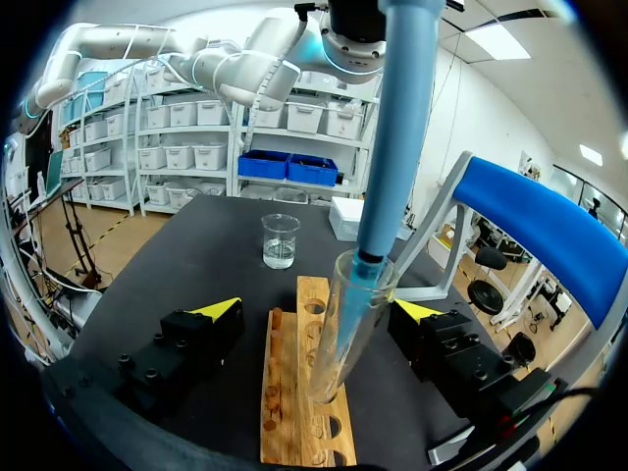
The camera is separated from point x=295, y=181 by 168 cm.
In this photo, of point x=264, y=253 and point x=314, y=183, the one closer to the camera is point x=264, y=253.
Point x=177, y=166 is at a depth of 158 cm.
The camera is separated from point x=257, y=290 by 31 cm.
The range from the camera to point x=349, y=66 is 21 cm.
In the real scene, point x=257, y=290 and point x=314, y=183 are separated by 148 cm, point to point.
